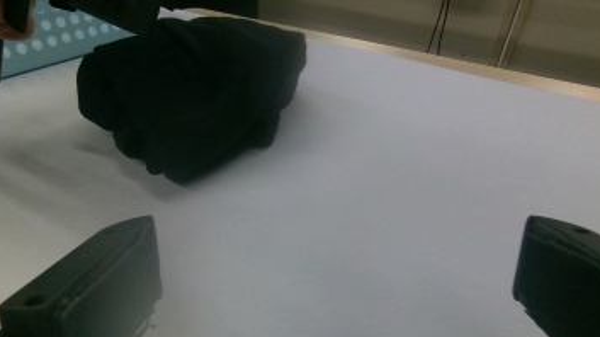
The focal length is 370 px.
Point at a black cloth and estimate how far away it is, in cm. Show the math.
Location: (189, 87)
Edge pixels: (107, 129), (305, 44)
Size in pixels = sqrt((305 - 107)^2 + (129 - 44)^2) = 215 px
Physical size: about 14.8 cm
Distance from the camera = focal length * physical size / size in pixels = 370 * 14.8 / 215 = 25.5 cm
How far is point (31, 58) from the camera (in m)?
0.364
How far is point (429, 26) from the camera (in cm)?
134.5
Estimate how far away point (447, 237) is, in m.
0.200
